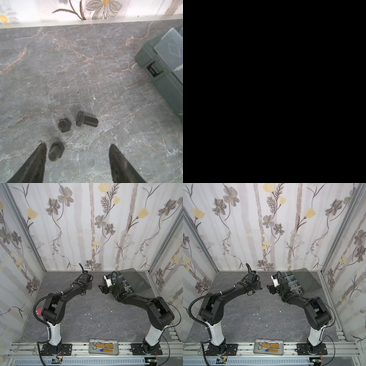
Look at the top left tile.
Q1. Distance of the black bolt at (56, 151) from the gripper fingertips, in centimetres? Leave out the unit.
A1. 7.9

